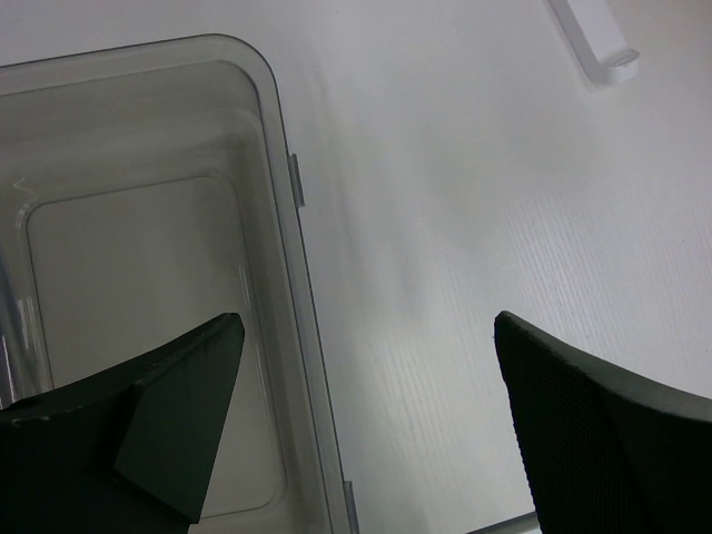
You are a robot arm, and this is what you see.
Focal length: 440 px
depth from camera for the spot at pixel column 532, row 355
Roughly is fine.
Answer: Around 11cm.
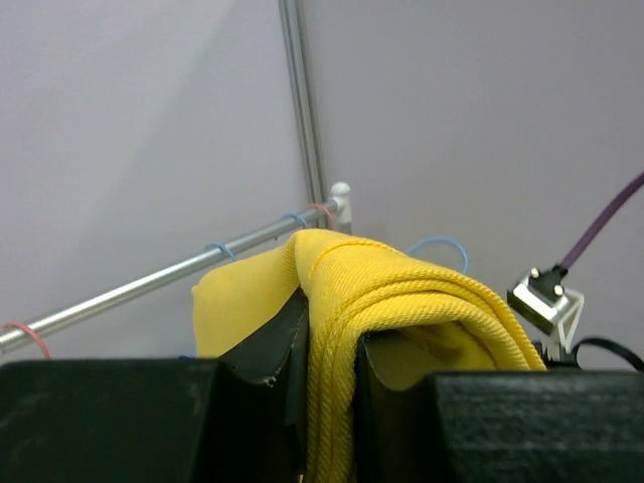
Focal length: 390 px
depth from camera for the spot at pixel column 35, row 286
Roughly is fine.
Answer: Around 52cm.
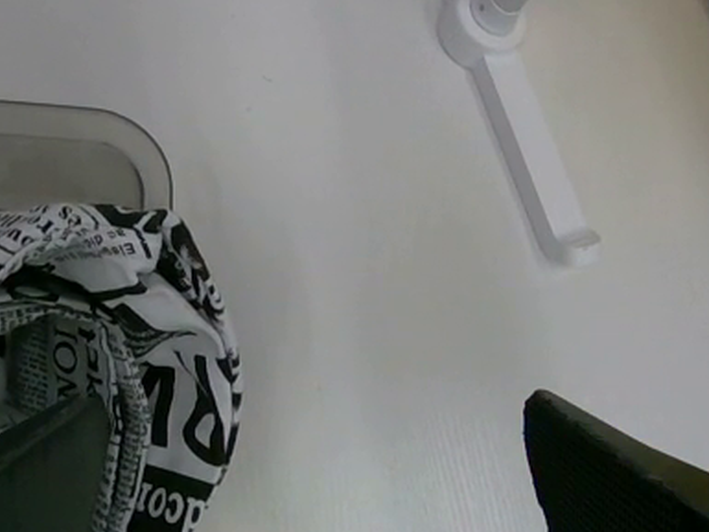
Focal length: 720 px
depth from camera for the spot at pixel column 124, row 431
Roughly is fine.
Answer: Around 32cm.
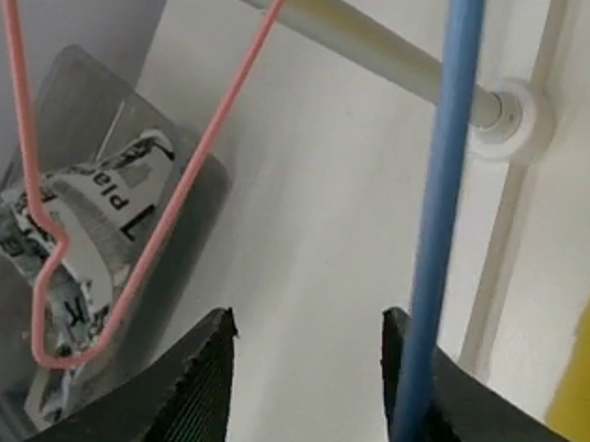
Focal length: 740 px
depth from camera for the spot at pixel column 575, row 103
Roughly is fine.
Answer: Around 48cm.
